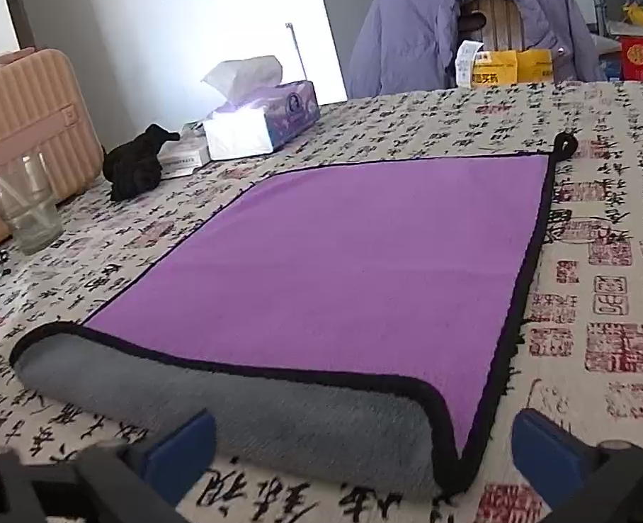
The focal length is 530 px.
Nearer to camera: the towel seen at (x=358, y=262), or the spot at (x=295, y=30)?
The towel seen at (x=358, y=262)
Can you tell if the spot at (x=628, y=312) is closer to the camera than the spot at (x=361, y=95)?
Yes
What distance separates the towel seen at (x=358, y=262) from the spot at (x=462, y=224)? I need it in centimeters. Roughly is fine. Spell it out.
Seven centimetres
Find the depth of the spot at (x=462, y=224). I need it in centimeters. Roughly is fine. Spell it out.
Thirty-three centimetres
